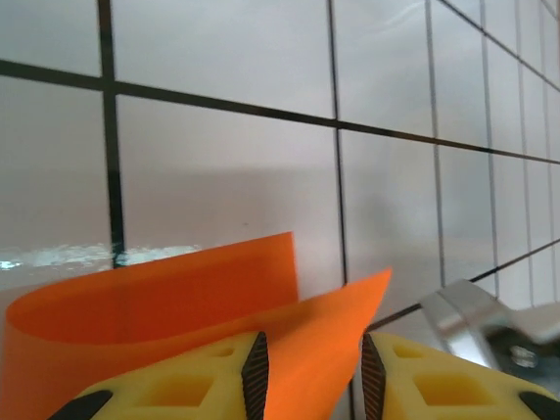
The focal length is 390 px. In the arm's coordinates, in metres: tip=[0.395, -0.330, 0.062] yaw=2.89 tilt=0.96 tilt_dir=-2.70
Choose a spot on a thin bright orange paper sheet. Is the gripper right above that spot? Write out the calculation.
Thin bright orange paper sheet: pixel (77, 333)
Going straight down, the gripper lands at: (202, 322)
Offset right in the image ≈ -0.037 m
Offset up in the image ≈ 0.002 m
Image right, in the arm's axes = (cos(yaw), sin(yaw)) = (cos(2.89), sin(2.89)) = (-0.969, 0.249)
Image up, in the arm's axes = (-sin(yaw), cos(yaw)) = (-0.249, -0.969)
Move = offset right * image right + offset up * image up = -0.037 * (-0.969, 0.249) + 0.002 * (-0.249, -0.969) = (0.035, -0.011) m
New position = tip + move = (0.395, -0.330) + (0.035, -0.011) = (0.430, -0.341) m
Distance to move = sqrt(0.035^2 + (-0.011)^2) = 0.037 m
Lined up (within 0.02 m)? 0.037 >= 0.02, so no
